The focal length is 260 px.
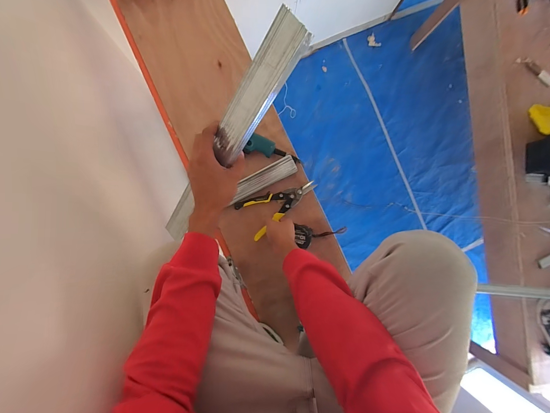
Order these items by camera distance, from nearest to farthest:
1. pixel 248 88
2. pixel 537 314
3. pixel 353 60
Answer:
pixel 248 88, pixel 537 314, pixel 353 60

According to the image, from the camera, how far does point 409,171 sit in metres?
2.213

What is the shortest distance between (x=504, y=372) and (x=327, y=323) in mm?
2101

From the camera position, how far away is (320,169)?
2.049 metres

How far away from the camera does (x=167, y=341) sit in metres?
0.328

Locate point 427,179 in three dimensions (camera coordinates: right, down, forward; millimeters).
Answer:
(1320, -237, 2209)

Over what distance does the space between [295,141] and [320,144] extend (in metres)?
0.228

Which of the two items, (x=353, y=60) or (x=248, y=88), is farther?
(x=353, y=60)

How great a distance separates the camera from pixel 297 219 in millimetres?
750

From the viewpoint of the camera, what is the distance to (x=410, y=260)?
33.0 cm

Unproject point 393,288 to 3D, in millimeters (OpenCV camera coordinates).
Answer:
(161, 111, 348)

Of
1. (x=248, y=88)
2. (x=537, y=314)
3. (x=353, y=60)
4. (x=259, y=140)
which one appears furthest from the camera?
(x=353, y=60)

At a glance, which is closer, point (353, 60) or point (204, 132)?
point (204, 132)

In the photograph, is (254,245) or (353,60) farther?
(353,60)

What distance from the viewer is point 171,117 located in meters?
0.785

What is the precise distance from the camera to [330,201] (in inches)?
83.45

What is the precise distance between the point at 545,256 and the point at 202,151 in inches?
77.72

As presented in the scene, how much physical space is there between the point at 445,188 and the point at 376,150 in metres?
0.695

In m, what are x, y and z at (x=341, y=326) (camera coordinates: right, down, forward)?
(0.088, 0.159, 0.340)

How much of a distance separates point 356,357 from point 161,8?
1.014m

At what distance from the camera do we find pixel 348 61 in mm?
2158

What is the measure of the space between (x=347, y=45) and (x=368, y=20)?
0.220m

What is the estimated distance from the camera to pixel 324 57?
2.109 metres
